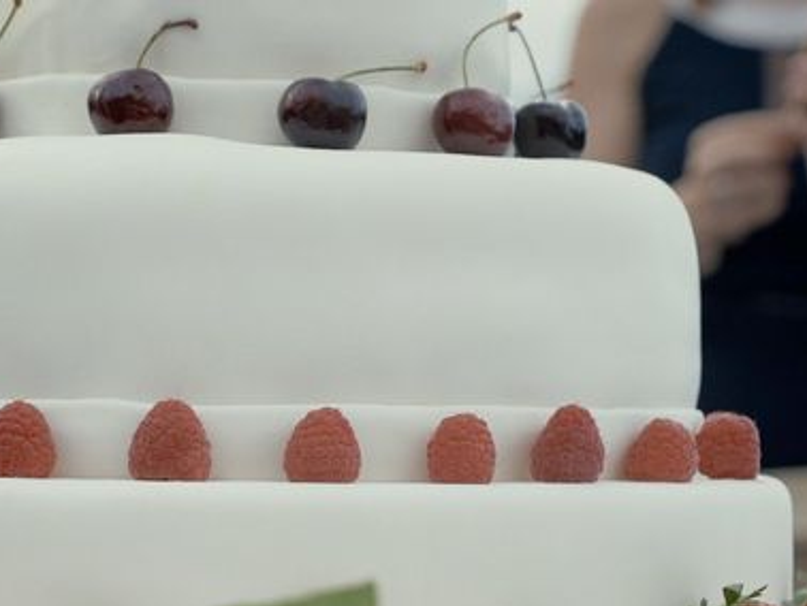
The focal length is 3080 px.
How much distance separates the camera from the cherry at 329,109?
0.969m from the camera.
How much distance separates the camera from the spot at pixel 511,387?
0.959m from the camera.
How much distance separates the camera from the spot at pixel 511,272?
0.959m from the camera.
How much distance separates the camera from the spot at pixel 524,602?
0.922m from the camera.
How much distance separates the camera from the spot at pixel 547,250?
0.965m from the camera.
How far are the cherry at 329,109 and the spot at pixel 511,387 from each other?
Roughly 0.105m in a straight line.
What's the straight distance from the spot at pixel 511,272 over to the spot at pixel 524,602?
~0.109m
